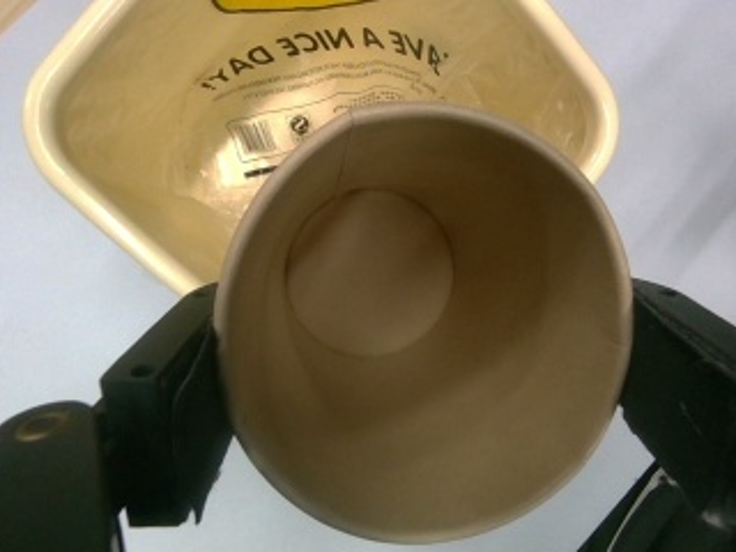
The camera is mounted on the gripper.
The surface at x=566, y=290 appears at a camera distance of 89 mm.
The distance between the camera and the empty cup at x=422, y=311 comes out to 156 mm.
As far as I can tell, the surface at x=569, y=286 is 88 mm from the camera.
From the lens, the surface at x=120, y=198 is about 163 mm away.
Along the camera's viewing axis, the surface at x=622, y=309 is 76 mm out.
